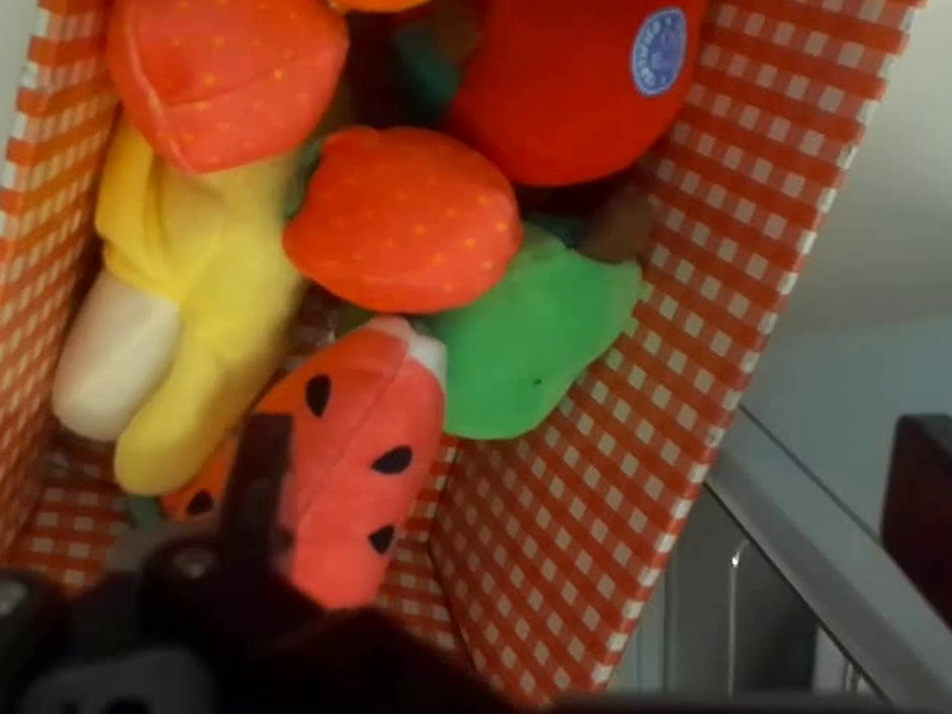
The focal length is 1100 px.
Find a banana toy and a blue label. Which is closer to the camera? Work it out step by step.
Banana toy: pixel (180, 328), depth ~ 27.5 cm
Blue label: pixel (659, 51), depth ~ 23.6 cm
Depths: 23.6 < 27.5
Answer: blue label
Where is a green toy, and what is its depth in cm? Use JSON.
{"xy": [545, 321], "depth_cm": 27.7}
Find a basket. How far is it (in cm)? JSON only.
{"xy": [545, 523], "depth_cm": 31.7}
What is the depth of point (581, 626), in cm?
29.8
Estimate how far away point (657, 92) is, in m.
0.239
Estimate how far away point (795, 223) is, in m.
0.255
